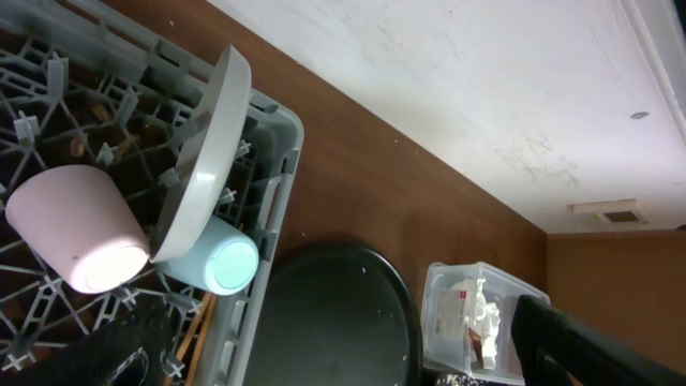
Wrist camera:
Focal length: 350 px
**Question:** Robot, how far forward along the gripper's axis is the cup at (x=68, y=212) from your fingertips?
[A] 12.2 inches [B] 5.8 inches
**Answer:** [B]

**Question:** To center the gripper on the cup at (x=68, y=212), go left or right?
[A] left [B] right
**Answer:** [A]

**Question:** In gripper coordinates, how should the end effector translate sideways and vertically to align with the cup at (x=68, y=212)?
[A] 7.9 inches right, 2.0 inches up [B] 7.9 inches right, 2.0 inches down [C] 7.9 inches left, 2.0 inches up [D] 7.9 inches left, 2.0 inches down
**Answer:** [D]

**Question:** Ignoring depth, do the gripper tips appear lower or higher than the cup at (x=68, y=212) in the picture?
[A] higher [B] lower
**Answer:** [B]

